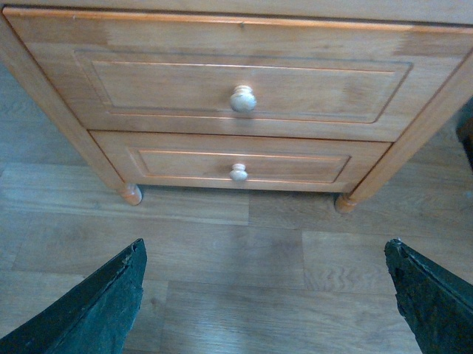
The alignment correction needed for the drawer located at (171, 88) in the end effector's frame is 7.3cm to the left and 0.4cm up.
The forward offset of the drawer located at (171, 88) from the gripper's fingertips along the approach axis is 21.8cm.
